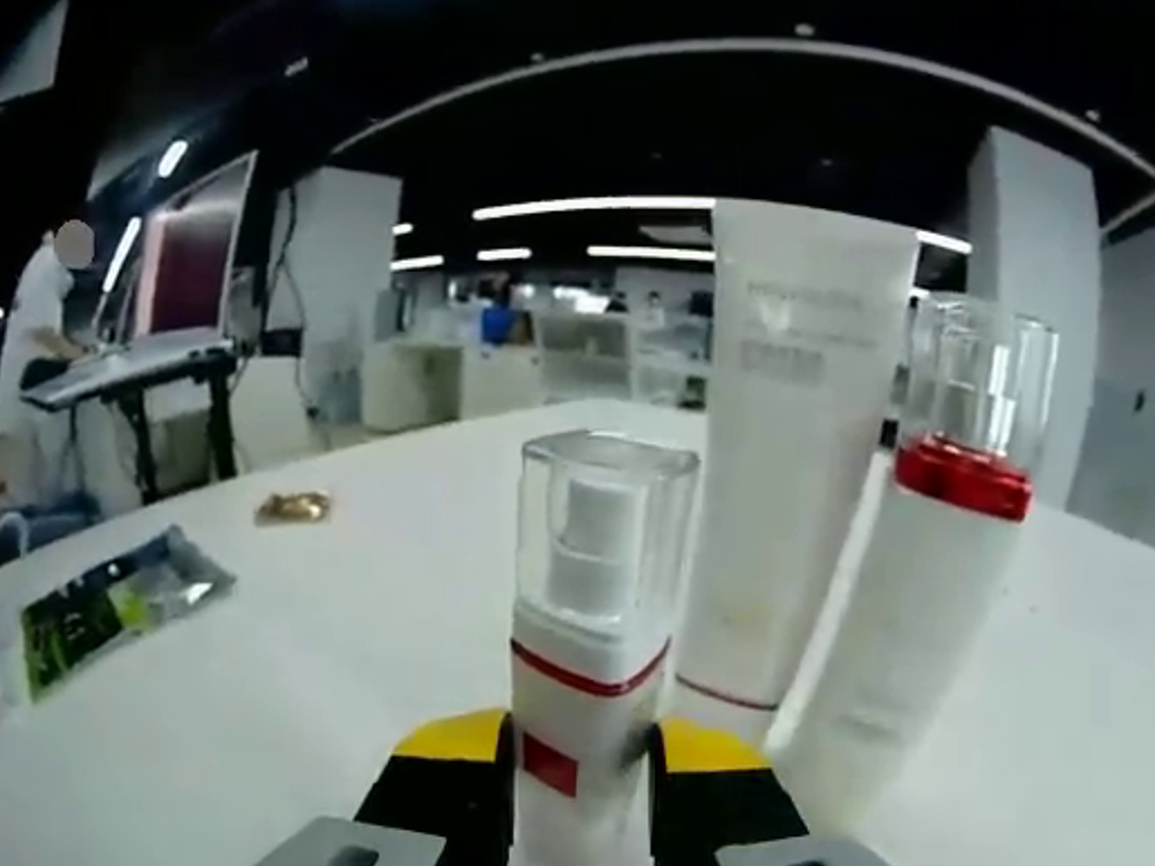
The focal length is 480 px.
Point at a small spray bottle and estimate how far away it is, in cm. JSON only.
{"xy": [606, 501], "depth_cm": 7.6}
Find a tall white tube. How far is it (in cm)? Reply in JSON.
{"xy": [810, 310], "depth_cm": 10.6}
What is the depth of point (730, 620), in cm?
13.8
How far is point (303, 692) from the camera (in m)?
0.164
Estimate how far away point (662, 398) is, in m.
2.052
